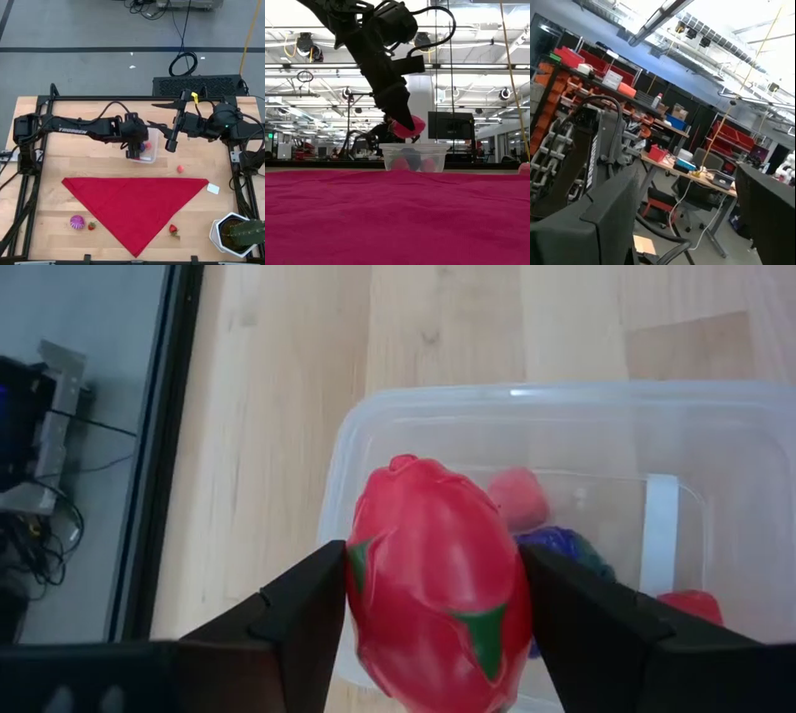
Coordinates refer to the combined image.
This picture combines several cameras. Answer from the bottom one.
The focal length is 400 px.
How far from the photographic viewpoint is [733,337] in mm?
175

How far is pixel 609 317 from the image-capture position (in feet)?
0.635

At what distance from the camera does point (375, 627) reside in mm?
89

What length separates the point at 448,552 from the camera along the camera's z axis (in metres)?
0.086

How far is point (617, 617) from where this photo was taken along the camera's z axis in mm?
65

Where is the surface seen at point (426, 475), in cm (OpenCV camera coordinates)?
(0.6, -0.4, 9.7)

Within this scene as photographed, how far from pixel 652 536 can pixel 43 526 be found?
2.396 meters

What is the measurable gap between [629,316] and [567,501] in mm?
94

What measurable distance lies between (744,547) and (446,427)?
0.136 m

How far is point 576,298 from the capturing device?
0.201 meters

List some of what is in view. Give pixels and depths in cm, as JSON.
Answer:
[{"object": "tupperware", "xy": [499, 392], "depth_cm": 17.5}]

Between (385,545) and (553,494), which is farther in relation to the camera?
(553,494)

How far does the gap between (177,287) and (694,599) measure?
391 millimetres

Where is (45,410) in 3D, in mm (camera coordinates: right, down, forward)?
(-1616, -378, 1808)

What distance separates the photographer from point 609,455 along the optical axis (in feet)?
0.595

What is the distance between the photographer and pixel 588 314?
0.198 metres

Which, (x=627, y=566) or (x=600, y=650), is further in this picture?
(x=627, y=566)
